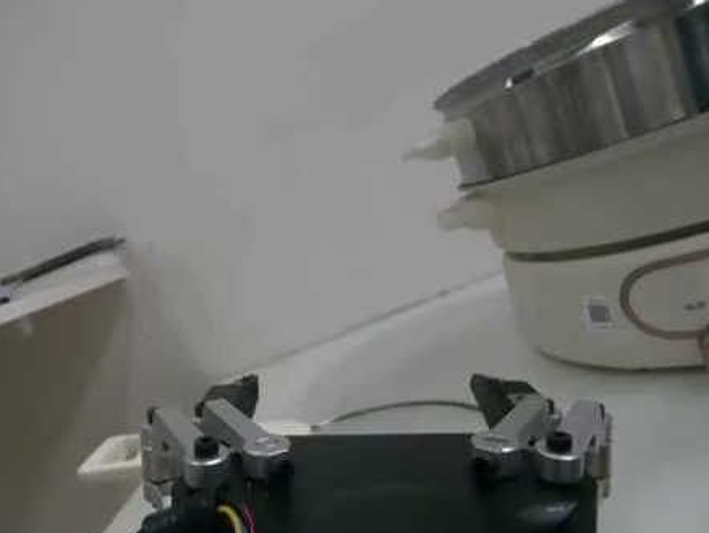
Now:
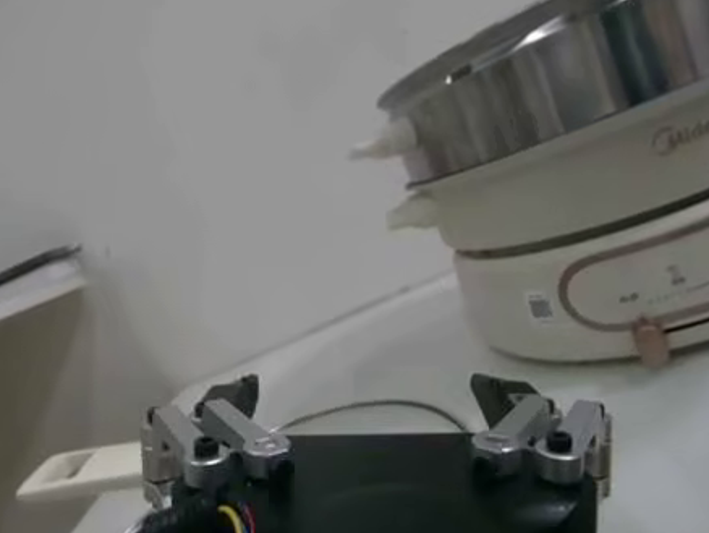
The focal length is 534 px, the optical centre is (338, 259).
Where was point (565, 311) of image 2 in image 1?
[626, 317]
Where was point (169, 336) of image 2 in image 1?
[206, 329]
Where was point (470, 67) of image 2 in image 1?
[532, 71]
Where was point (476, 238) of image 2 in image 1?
[530, 241]
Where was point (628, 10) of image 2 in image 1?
[702, 16]
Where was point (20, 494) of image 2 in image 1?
[81, 472]
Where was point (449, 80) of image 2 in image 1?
[509, 83]
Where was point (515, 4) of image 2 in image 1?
[566, 7]
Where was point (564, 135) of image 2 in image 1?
[632, 138]
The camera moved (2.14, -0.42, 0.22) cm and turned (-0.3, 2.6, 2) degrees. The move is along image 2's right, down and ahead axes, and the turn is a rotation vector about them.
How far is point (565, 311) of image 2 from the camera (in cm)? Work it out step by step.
Same point in image 1: (626, 317)
Lens distortion: small
Without the rotation = (626, 317) rotated by (0.3, -2.6, -2) degrees = (597, 303)
Disparity in x = 597 - 565 = 32 px
Pixels from centre = 597 - 338 = 259 px
Depth = (focal length * move right - pixels from centre * move ahead) / disparity = (534 * 2.14 - 259 * 0.22) / 32 = (1142.76 - 56.98) / 32 = 1085.78 / 32 = 33.9 cm
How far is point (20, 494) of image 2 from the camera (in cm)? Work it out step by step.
Same point in image 1: (81, 472)
Lens distortion: small
Without the rotation = (81, 472) rotated by (0.3, -2.6, -2) degrees = (59, 483)
Disparity in x = 59 - 20 = 39 px
Pixels from centre = 59 - 338 = -279 px
Depth = (focal length * move right - pixels from centre * move ahead) / disparity = (534 * 2.14 - (-279) * 0.22) / 39 = (1142.76 - (-61.38)) / 39 = 1204.14 / 39 = 30.9 cm
